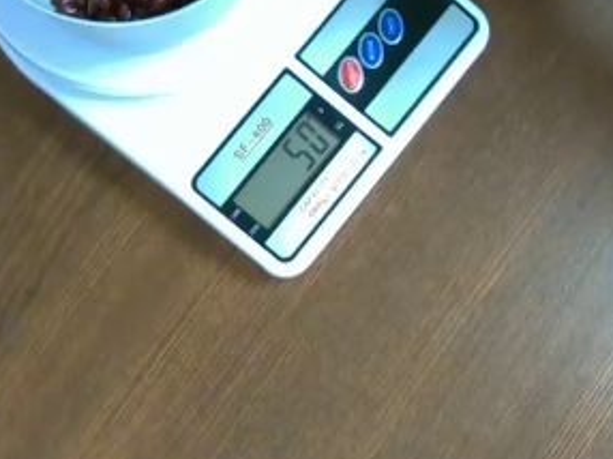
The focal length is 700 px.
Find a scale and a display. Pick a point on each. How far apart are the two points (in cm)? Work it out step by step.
Scale: at (268, 112), depth: about 30.5 cm
Display: at (307, 146), depth: about 30.6 cm
Gap in the image plane: about 2.2 cm
Depth gap = 30.6 - 30.5 = 0.1 cm
Straight-line distance = sqrt(gap in the image plane^2 + depth gap^2) = sqrt(2.2^2 + 0.1^2) = 2.2 cm
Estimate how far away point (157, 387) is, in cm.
31.4
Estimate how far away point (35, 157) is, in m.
0.326
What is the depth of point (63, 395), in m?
0.313
